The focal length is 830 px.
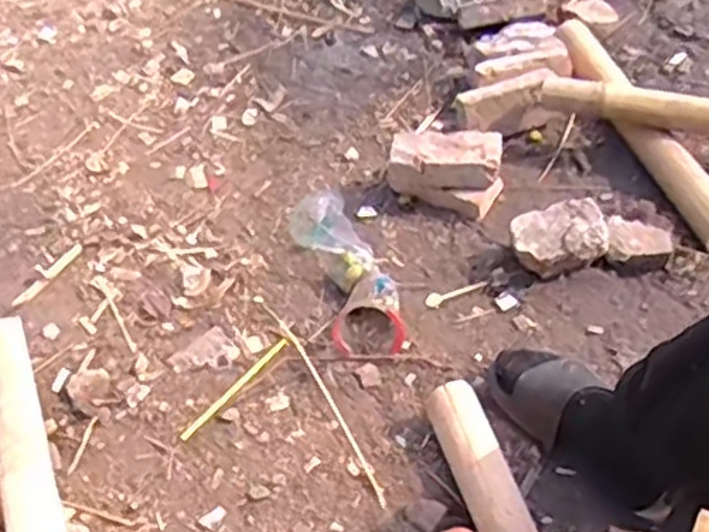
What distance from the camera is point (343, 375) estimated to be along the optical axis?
1.101 m

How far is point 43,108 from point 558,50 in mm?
955

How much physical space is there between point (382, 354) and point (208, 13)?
101.9 centimetres

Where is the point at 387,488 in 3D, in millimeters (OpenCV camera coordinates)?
(40, 269, 982)

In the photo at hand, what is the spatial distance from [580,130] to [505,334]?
0.453 meters

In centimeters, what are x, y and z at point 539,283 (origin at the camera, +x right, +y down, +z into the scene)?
(26.7, 2.7, 119.0)

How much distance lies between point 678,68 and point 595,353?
28.51 inches

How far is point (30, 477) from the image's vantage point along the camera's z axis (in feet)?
3.290

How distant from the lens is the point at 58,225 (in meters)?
1.365

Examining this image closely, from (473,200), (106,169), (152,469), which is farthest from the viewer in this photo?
(106,169)

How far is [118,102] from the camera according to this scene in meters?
1.616

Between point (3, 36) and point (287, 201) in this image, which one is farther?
point (3, 36)

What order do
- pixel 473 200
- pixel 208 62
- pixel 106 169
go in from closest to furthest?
pixel 473 200 → pixel 106 169 → pixel 208 62

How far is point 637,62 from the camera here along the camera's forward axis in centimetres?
159.6

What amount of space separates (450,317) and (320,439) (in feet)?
0.869

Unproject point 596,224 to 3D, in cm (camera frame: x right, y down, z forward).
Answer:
(34.3, -5.7, 117.8)

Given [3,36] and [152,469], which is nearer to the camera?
[152,469]

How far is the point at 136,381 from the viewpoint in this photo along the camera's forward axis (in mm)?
1130

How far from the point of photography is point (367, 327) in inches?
44.84

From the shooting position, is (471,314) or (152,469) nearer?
(152,469)

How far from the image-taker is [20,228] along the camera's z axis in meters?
1.369

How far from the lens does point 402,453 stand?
1015mm

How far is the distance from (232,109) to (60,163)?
319 mm
